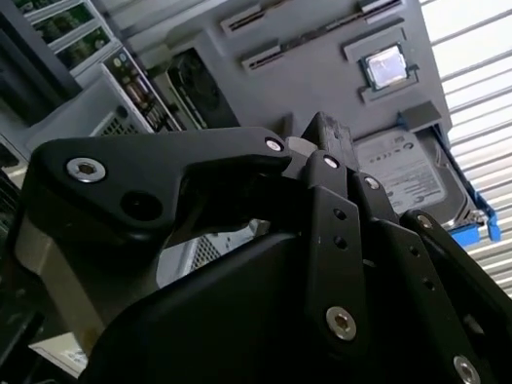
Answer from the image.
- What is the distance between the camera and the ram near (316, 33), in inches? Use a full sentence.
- The range from the camera to the ram near (316, 33) is 13.2 inches.
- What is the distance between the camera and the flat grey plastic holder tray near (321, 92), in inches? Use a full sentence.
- The range from the camera to the flat grey plastic holder tray near (321, 92) is 14.5 inches.
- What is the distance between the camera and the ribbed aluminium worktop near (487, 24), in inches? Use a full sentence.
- The range from the camera to the ribbed aluminium worktop near (487, 24) is 13.7 inches.
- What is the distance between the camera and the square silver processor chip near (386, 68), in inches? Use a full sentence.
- The range from the camera to the square silver processor chip near (386, 68) is 13.6 inches.
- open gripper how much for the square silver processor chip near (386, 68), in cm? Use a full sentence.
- Side to side, the width of the square silver processor chip near (386, 68) is about 3.3 centimetres.
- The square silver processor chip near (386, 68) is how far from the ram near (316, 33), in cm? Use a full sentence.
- Measured point to point, the ram near (316, 33) and the square silver processor chip near (386, 68) are 7.0 centimetres apart.
